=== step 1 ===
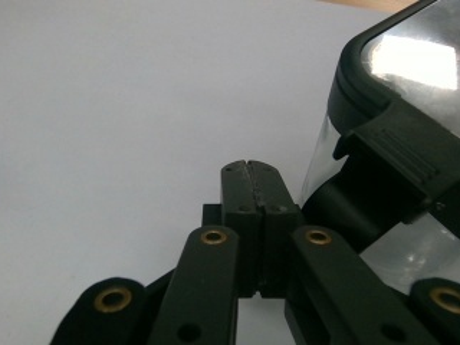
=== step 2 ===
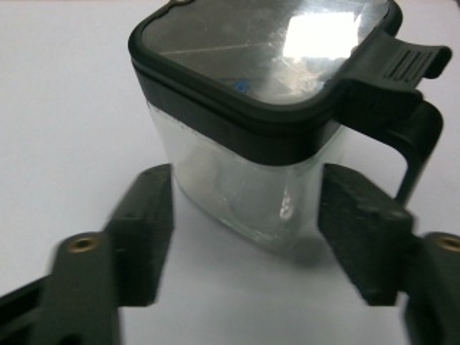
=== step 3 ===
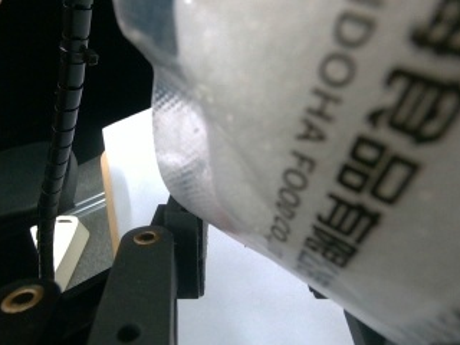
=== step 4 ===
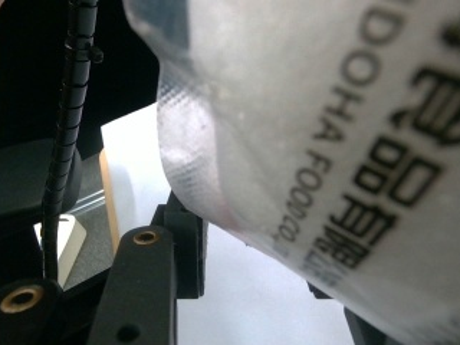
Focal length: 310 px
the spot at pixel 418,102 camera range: 44 mm
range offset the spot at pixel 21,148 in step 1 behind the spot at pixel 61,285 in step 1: 44 mm
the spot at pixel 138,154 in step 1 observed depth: 181 mm
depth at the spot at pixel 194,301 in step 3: 218 mm
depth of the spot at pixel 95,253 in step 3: 1138 mm
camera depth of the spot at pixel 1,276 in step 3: 232 mm
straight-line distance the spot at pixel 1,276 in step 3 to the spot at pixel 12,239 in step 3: 34 mm
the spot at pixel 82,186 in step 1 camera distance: 171 mm
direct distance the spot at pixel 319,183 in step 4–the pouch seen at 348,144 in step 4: 8 mm
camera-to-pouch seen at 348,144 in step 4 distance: 45 mm
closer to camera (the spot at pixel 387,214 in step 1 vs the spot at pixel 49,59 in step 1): the spot at pixel 387,214 in step 1
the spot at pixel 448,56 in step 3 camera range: 39 mm
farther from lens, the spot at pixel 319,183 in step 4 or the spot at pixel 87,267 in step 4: the spot at pixel 87,267 in step 4
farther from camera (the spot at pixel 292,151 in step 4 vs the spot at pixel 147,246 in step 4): the spot at pixel 147,246 in step 4
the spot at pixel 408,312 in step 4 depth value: 62 mm
